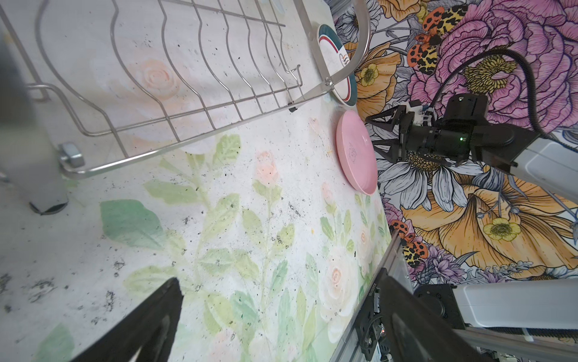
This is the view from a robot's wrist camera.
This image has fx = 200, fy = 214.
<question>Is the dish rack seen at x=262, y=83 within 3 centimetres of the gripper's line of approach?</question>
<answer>No</answer>
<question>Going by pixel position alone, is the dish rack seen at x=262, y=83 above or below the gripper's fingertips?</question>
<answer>Above</answer>
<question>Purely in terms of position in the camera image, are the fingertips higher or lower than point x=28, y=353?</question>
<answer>Higher</answer>
